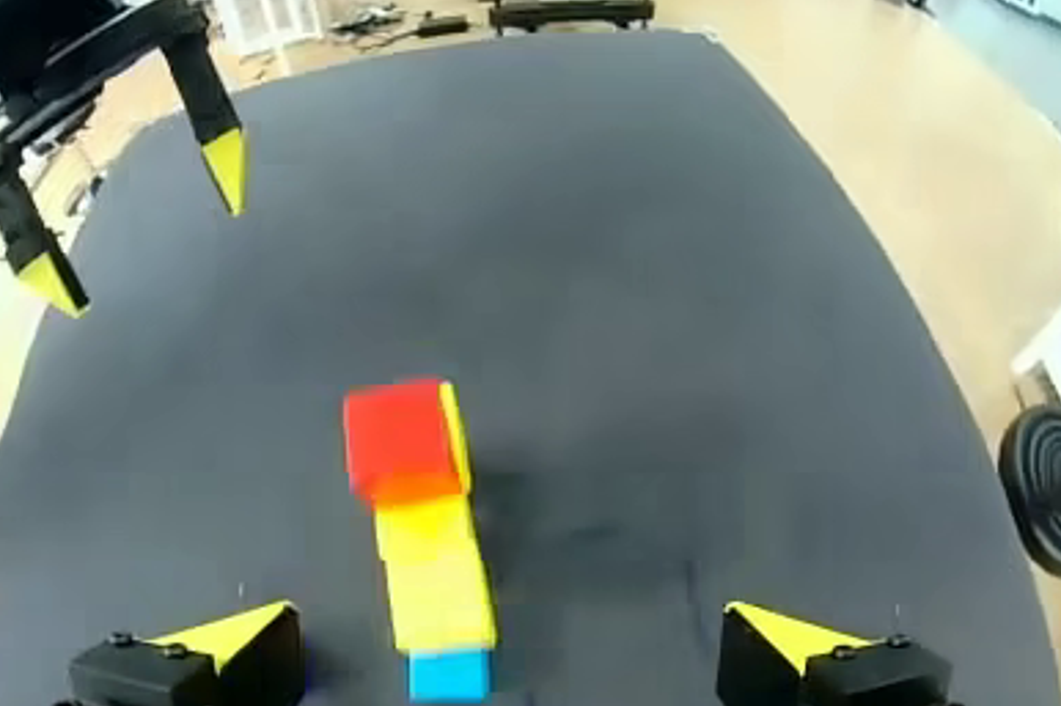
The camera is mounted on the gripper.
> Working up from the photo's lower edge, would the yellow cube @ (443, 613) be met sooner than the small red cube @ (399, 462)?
Yes.
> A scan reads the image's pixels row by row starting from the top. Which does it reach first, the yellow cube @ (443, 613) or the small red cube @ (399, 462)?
The small red cube.
